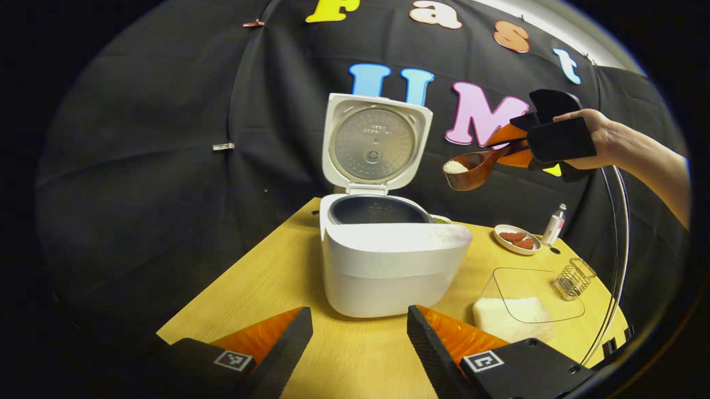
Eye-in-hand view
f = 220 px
From where this photo was taken, how far away is the open rice cooker near [390, 261]? A rough figure will do.
Answer: It's 0.28 m away.
I'm checking: the spot at pixel [188, 198] further than 0.3 m from the camera? Write 1 for yes and 0 for no.
Answer: 1
Estimate how far from the lens the spot at pixel [205, 154] is. A rough figure will do.
Answer: The depth is 0.71 m.
What's nearer the camera in this picture, the spot at pixel [389, 367] or the spot at pixel [512, 112]?
Answer: It looks like the spot at pixel [389, 367] is nearer.
